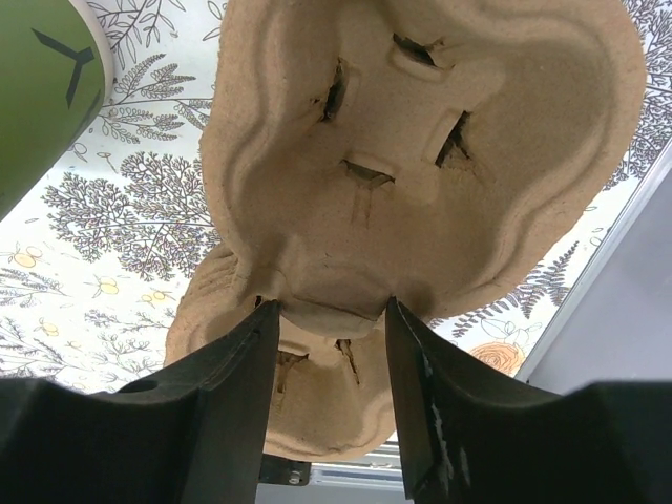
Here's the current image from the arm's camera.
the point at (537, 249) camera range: 12.6 centimetres
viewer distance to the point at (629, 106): 9.9 centimetres
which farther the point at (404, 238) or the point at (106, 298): the point at (106, 298)
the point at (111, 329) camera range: 27.5 centimetres
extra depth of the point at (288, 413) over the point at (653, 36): 4.6 centimetres
